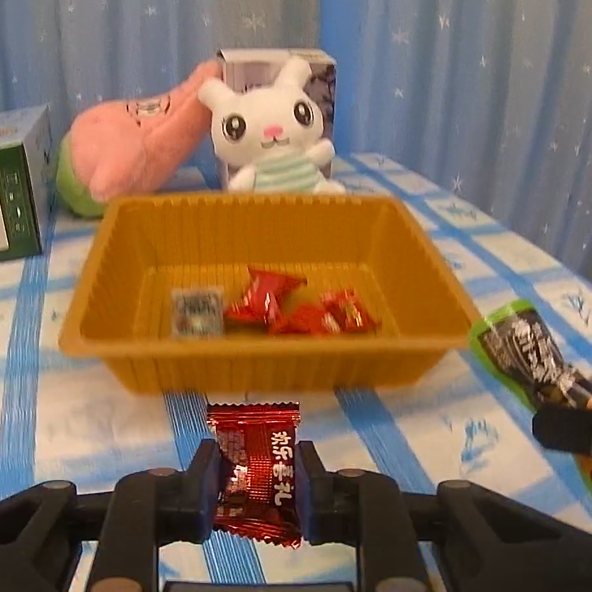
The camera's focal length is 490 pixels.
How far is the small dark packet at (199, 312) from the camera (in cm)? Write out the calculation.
Actual size ≈ 3.9 cm
Edges: (171, 313), (223, 312)
Apparent size = sqrt((223 - 171)^2 + (313 - 312)^2) = 52 px
Depth = focal length * actual size / apparent size = 490 * 3.9 / 52 = 36.8 cm
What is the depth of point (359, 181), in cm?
67.8
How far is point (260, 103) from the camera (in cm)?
47.2
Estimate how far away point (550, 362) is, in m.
0.181
